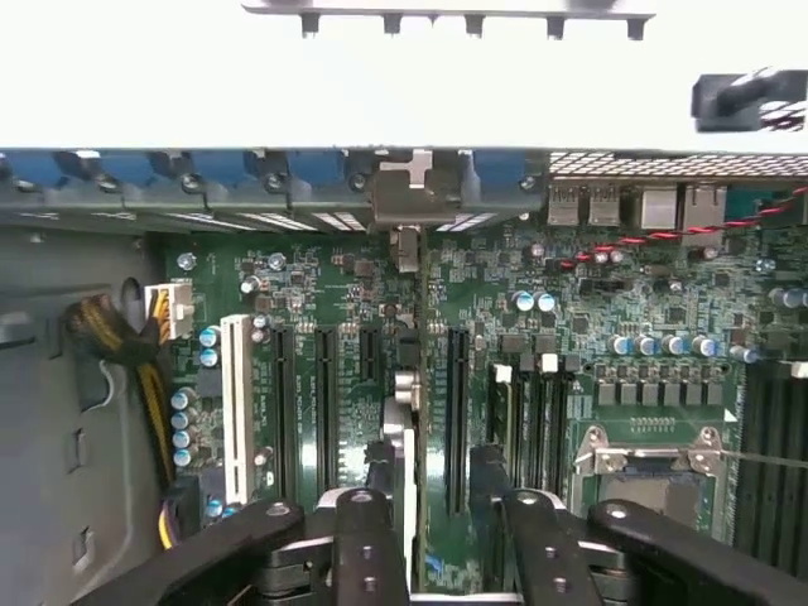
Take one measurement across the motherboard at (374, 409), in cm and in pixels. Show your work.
True size ~ 27.3 cm
Edge pixels: (173, 427), (745, 377)
Size in the image = sqrt((745 - 173)**2 + (427 - 377)**2) = 574 px
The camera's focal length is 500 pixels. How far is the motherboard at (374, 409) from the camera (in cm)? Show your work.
Depth = focal length * true size / size in the image = 500 * 27.3 / 574 = 23.8 cm
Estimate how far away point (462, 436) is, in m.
0.234
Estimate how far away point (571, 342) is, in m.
0.235
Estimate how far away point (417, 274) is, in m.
0.219
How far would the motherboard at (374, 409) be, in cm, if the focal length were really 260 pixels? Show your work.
Depth = focal length * true size / size in the image = 260 * 27.3 / 574 = 12.4 cm
